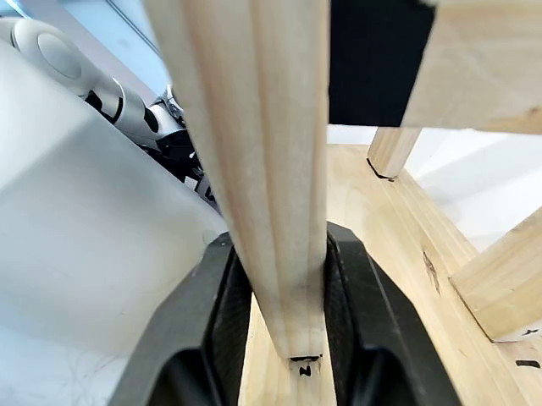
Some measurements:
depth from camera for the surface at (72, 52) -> 25.6cm
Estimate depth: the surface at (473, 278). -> 15.3cm
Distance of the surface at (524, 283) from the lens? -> 12.8cm
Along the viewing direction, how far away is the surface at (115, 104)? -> 31.0cm
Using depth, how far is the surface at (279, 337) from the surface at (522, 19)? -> 10.7cm
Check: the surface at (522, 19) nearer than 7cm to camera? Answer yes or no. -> yes
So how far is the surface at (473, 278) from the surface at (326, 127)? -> 15.5cm
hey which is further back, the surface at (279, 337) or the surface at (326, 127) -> the surface at (279, 337)
